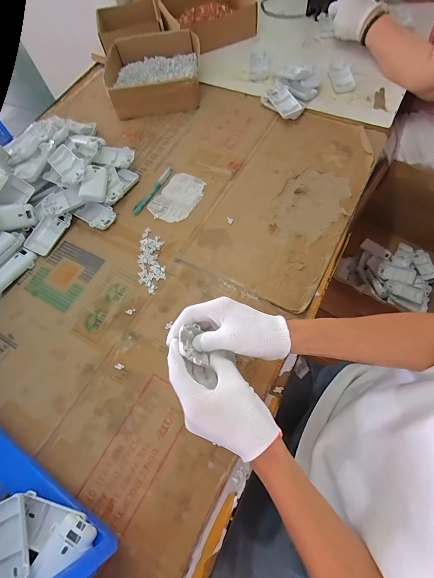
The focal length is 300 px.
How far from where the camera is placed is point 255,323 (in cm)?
34.4

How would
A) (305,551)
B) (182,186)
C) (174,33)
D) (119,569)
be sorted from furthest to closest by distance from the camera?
1. (174,33)
2. (182,186)
3. (119,569)
4. (305,551)

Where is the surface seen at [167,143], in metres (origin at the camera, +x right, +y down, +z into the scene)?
(-0.106, -0.311, 0.643)

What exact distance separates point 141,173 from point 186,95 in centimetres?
20.4

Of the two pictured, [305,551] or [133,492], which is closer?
[305,551]

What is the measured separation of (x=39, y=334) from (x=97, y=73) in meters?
0.723

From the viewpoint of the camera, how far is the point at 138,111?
67.7 cm

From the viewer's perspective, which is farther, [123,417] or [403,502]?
[123,417]

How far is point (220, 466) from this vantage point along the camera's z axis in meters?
0.388

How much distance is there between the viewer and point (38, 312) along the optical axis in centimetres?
49.6

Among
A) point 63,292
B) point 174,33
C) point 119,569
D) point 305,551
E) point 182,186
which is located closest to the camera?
point 305,551

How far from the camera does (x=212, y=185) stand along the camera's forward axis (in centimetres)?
58.6

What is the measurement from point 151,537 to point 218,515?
0.276 feet

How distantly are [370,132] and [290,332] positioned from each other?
499 mm

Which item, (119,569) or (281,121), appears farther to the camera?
(281,121)

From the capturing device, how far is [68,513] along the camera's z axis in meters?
0.337

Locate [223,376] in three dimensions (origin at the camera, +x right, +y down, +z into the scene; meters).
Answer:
(0.007, 0.095, 0.326)

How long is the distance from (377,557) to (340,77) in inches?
32.25

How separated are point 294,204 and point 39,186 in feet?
1.560

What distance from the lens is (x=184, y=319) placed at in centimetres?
36.6

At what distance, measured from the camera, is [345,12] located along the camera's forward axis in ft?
2.160

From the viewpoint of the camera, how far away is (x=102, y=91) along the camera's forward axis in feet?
2.512

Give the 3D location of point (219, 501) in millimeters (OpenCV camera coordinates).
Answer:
(4, 267, 376)
